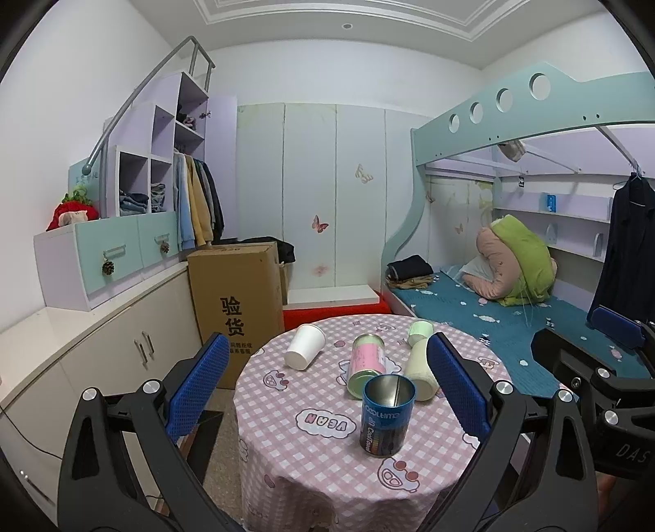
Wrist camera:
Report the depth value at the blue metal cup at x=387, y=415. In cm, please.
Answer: Around 24.2 centimetres.
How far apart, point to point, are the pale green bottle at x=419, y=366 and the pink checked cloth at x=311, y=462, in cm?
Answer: Around 22.9 centimetres.
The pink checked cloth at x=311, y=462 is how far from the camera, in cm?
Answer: Around 25.9 centimetres.
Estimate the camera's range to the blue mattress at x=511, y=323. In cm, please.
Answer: Around 107.8 centimetres.
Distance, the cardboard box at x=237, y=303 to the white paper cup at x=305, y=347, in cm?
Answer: Around 80.2 centimetres.
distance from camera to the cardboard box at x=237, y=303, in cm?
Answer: Around 117.8 centimetres.
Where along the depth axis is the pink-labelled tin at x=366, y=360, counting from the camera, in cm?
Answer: Around 40.2 centimetres.
